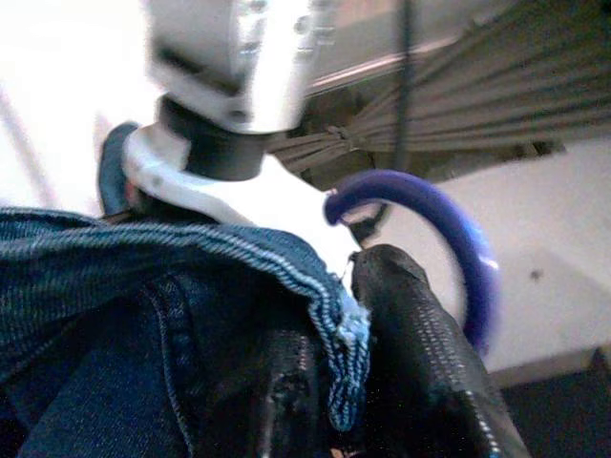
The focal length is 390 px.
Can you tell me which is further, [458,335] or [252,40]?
[252,40]

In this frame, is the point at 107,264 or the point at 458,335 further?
the point at 107,264

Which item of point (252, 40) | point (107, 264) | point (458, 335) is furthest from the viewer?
point (252, 40)

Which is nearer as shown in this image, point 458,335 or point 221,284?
point 458,335

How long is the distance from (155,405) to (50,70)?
0.225 meters

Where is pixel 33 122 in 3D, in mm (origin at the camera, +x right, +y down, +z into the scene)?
(-142, -54, 202)

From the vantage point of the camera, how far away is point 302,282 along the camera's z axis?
6.5 centimetres

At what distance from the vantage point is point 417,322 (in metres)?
0.061

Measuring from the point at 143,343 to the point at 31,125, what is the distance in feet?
0.540

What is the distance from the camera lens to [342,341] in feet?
0.206

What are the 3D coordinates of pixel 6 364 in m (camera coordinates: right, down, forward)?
(-0.076, 0.036, 0.098)

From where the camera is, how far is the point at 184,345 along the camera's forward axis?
0.097m

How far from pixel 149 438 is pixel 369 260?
0.228 ft

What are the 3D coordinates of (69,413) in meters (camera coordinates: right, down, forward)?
(-0.058, 0.047, 0.094)

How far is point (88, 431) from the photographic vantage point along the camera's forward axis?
9.2 cm

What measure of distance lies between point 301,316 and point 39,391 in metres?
0.087

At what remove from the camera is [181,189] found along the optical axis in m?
0.144

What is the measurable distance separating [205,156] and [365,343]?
10.3 centimetres

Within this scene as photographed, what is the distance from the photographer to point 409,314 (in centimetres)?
6.2

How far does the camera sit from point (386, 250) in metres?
0.082

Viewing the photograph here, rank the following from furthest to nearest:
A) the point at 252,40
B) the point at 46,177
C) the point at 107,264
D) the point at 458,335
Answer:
the point at 46,177
the point at 252,40
the point at 107,264
the point at 458,335

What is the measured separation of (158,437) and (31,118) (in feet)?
0.608

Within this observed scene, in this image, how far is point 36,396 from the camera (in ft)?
0.340
